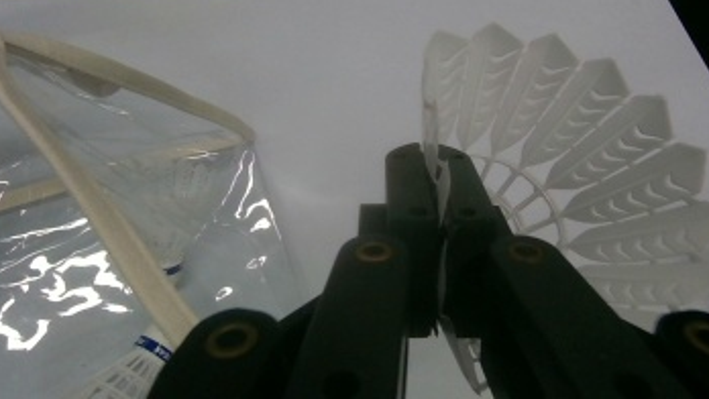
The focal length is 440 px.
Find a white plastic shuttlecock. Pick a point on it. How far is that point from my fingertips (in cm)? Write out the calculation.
Where the fingertips would meet: pixel (419, 183), depth ~ 11.4 cm
White plastic shuttlecock: pixel (589, 172), depth ~ 16.2 cm
Forward = object depth - fingertip depth = 16.2 - 11.4 = 4.8 cm
Right of the fingertips ~ 6.7 cm
Down from the fingertips ~ -0.1 cm
Total distance = sqrt(forward**2 + right**2 + down**2) = sqrt(4.8**2 + 6.7**2 + (-0.1)**2) = 8.2 cm
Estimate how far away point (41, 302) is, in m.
0.270
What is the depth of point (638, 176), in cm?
14.7
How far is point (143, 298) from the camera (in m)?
0.115
